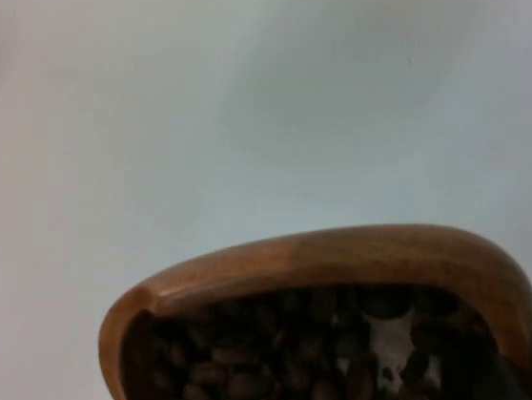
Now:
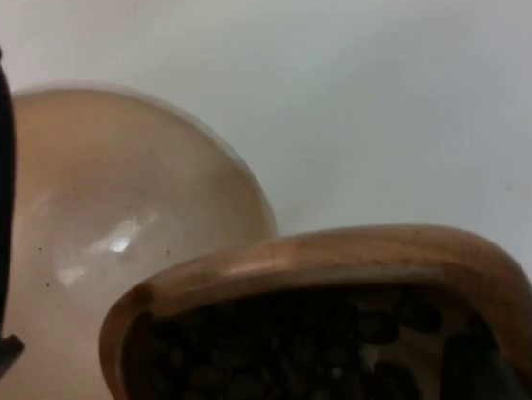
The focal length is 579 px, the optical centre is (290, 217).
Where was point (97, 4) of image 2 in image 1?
out of view
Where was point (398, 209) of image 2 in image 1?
[106, 2]
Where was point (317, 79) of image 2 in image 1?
out of view
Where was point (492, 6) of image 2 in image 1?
out of view
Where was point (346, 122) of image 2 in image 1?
out of view
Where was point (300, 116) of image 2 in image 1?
out of view
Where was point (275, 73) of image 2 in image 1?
out of view
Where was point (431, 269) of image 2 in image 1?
on the gripper
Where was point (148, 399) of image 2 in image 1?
moved
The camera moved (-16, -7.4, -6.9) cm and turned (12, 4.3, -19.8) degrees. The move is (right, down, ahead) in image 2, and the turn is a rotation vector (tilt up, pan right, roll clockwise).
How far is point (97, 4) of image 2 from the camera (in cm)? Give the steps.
Same point in image 1: out of view, so can't triangulate
Depth by eye ≈ 39.9 cm
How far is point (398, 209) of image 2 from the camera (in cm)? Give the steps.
Same point in image 1: (106, 2)
Lens distortion: small
Corrected for the turn = (106, 2) rotated by (-12, -4.3, 19.8) degrees = (132, 73)
Shift in x = 132 - 398 = -266 px
Pixels from centre = 132 - 290 = -158 px
Depth = (focal length * move right - pixels from centre * move ahead) / shift = (579 * (-16) - (-158) * (-6.9)) / (-266) = (-9264 - 1090.2) / (-266) = -10354.2 / (-266) = 38.9 cm
